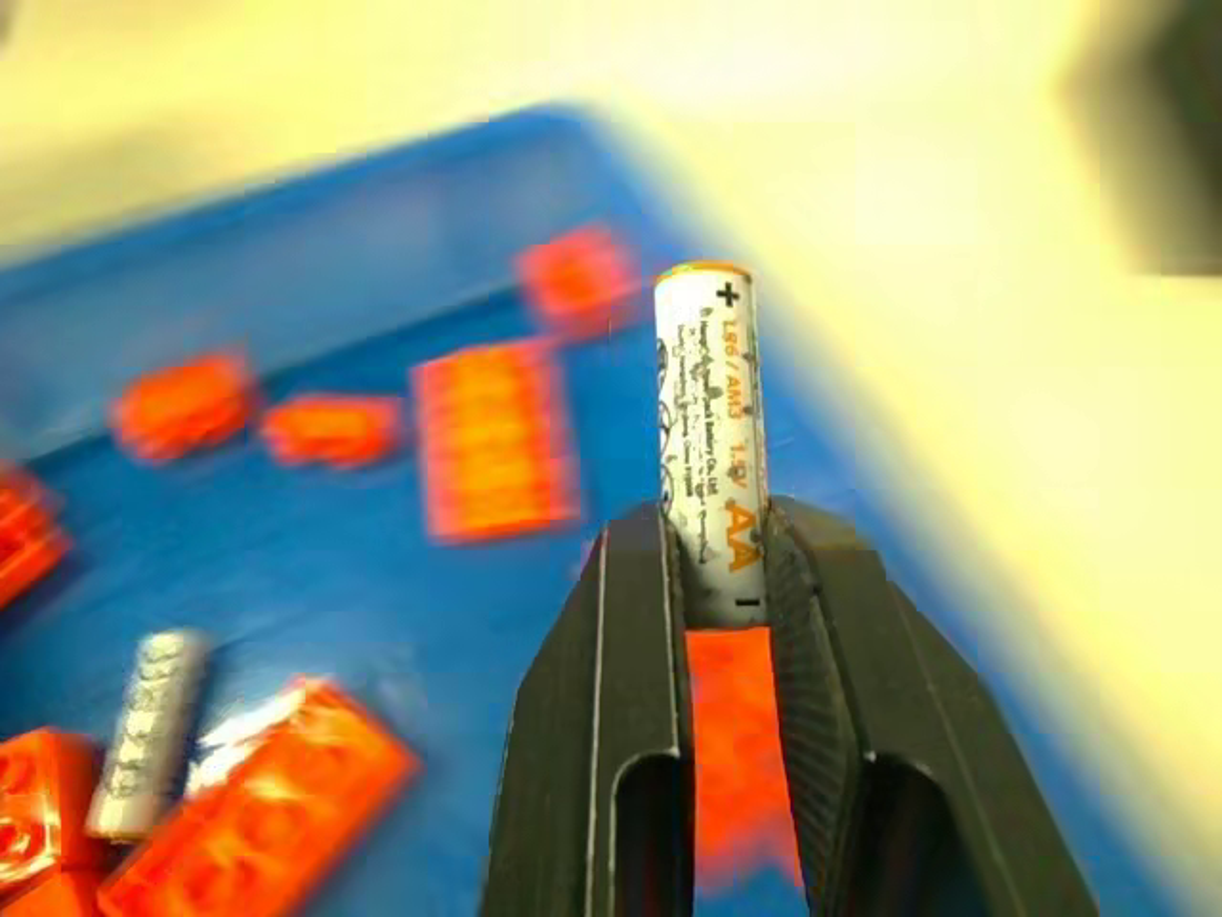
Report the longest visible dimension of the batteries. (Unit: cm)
4.6cm
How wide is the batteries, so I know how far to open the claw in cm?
1.3cm
